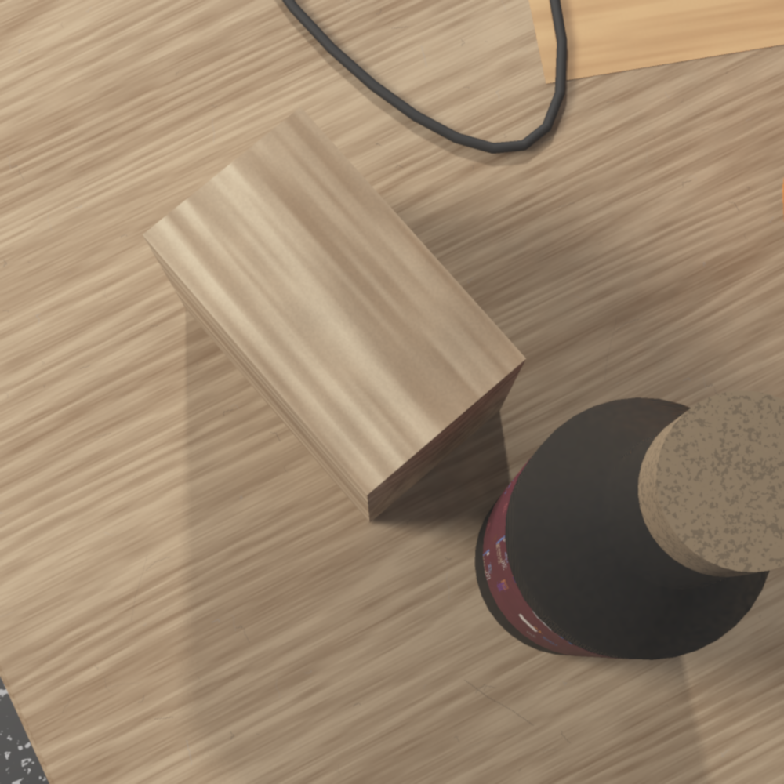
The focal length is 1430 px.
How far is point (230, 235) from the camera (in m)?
0.390
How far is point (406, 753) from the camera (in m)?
0.451
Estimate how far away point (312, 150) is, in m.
0.395
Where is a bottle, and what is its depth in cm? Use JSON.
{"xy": [639, 528], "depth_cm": 25.8}
